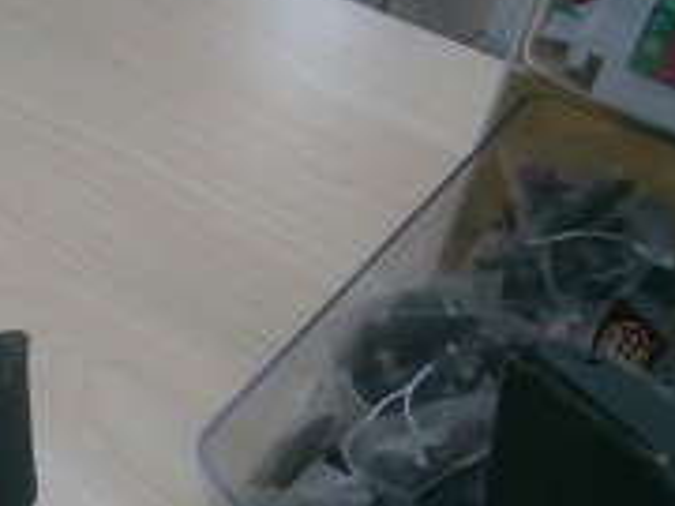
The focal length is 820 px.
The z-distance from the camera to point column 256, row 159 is 36.6 cm.
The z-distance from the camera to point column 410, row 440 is 20.2 cm.
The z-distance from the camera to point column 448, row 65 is 48.0 cm.
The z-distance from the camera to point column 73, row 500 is 21.1 cm.
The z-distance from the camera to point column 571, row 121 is 22.8 cm.
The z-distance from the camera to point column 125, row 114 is 37.4 cm.
